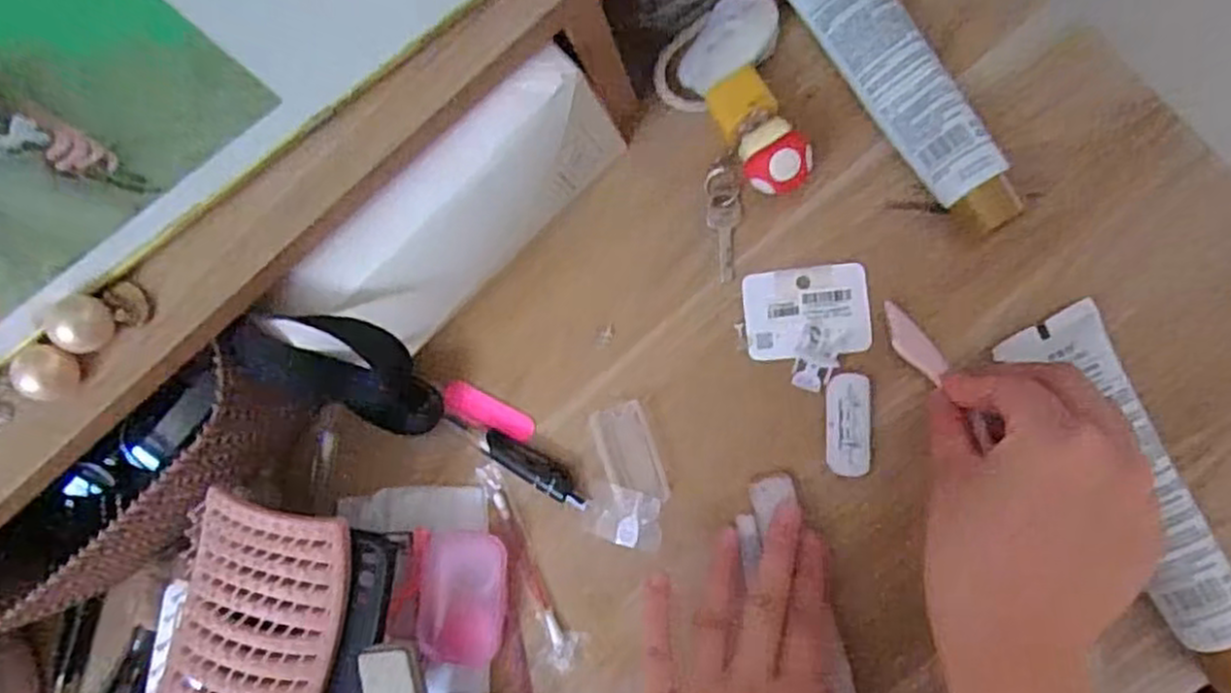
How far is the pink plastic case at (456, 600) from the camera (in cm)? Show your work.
Edge pixels: (468, 531), (458, 666)
Physical size ~ 6.5 cm
Apparent size = sqrt((468 - 458)**2 + (666 - 531)**2) = 135 px
Focal length ~ 770 px
Distance = focal length * physical size / apparent size = 770 * 6.5 / 135 = 37.1 cm
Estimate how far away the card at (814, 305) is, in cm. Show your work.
Edge pixels: (743, 318), (870, 306)
Physical size ~ 5.8 cm
Apparent size = sqrt((870 - 743)**2 + (318 - 306)**2) = 128 px
Distance = focal length * physical size / apparent size = 770 * 5.8 / 128 = 34.9 cm
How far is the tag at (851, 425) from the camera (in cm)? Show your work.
Edge pixels: (848, 372), (848, 478)
Physical size ~ 4.8 cm
Apparent size = 478 - 372 = 106 px
Distance = focal length * physical size / apparent size = 770 * 4.8 / 106 = 34.9 cm
